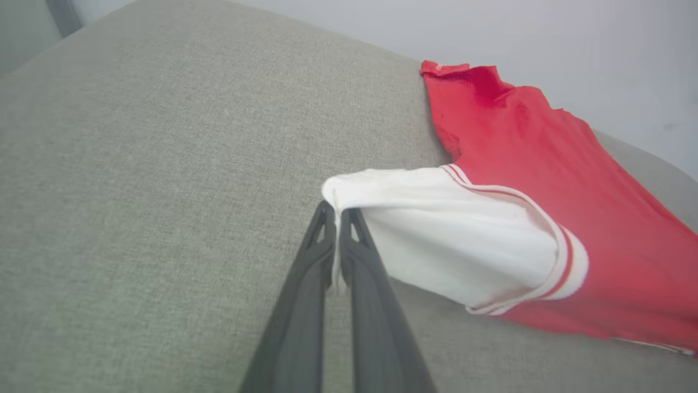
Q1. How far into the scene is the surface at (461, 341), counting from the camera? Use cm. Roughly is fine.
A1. Roughly 18 centimeters.

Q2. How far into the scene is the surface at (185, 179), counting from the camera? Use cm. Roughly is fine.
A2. Roughly 19 centimeters.

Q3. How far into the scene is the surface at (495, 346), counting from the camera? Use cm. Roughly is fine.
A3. Roughly 18 centimeters.

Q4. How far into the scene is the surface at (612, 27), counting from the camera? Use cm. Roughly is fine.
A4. Roughly 48 centimeters.

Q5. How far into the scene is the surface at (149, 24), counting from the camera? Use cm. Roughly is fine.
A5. Roughly 29 centimeters.

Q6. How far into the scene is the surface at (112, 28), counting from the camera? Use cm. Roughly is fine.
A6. Roughly 28 centimeters.

